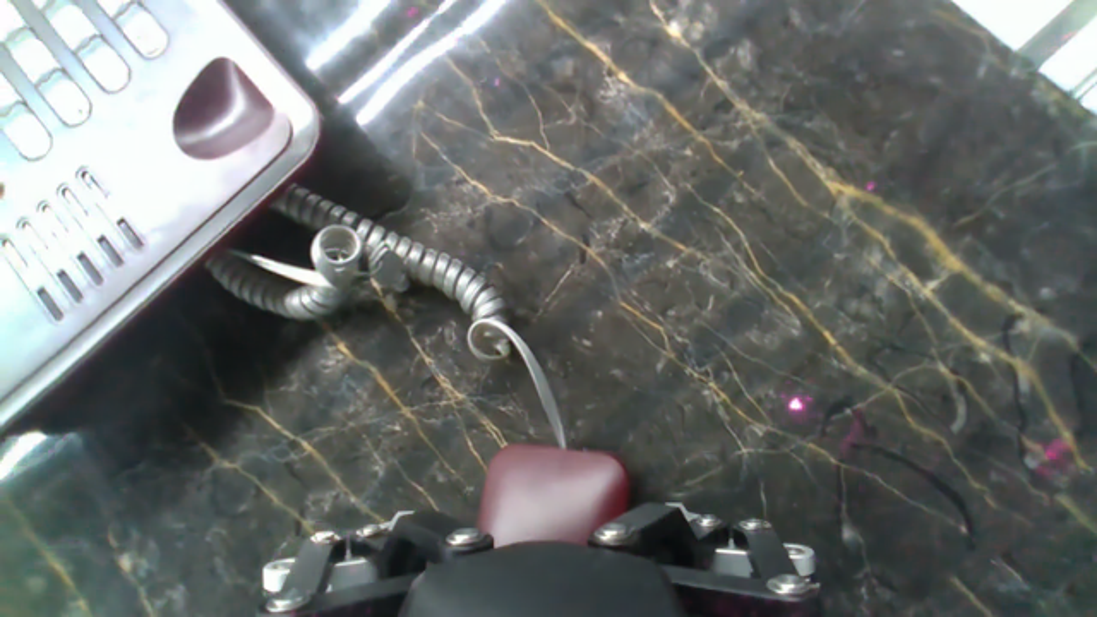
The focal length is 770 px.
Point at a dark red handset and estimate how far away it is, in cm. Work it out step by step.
Position in the image: (554, 489)
Opposite edges: (484, 495), (628, 495)
Size in the image = 628 − 484 = 144 px
Actual size ≈ 4.6 cm
Depth = focal length × actual size / size in the image = 770 × 4.6 / 144 = 24.6 cm
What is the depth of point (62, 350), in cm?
25.7
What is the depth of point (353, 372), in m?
0.289
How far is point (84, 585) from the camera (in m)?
0.303
